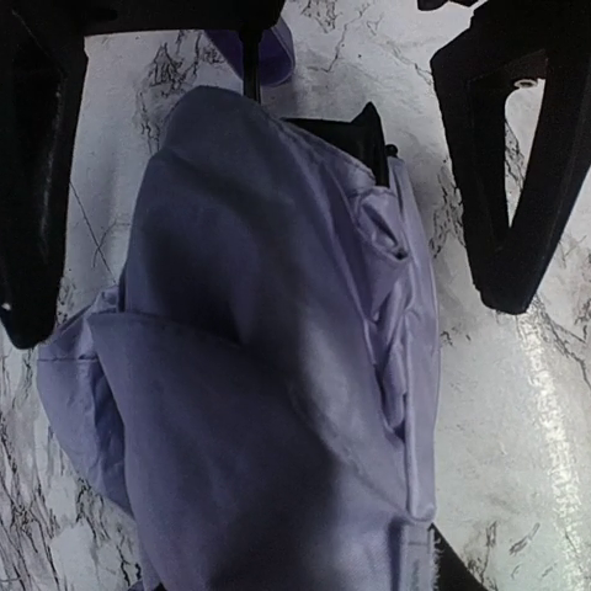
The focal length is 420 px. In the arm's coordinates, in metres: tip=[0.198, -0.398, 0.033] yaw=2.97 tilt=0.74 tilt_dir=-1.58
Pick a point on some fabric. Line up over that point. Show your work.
Fabric: pixel (240, 393)
Going straight down, the gripper lands at: (333, 501)
Error right in the image ~ -0.001 m
Error up in the image ~ 0.027 m
Image right, in the arm's axes = (cos(yaw), sin(yaw)) = (cos(2.97), sin(2.97)) = (-0.985, 0.171)
Image up, in the arm's axes = (-sin(yaw), cos(yaw)) = (-0.171, -0.985)
Move = error right * image right + error up * image up = -0.001 * (-0.985, 0.171) + 0.027 * (-0.171, -0.985) = (-0.004, -0.027) m
Target = tip + move = (0.198, -0.398) + (-0.004, -0.027) = (0.194, -0.425) m
Distance to move = sqrt((-0.004)**2 + (-0.027)**2) = 0.027 m
Lined up already (within 0.02 m)? 0.027 >= 0.02, so no
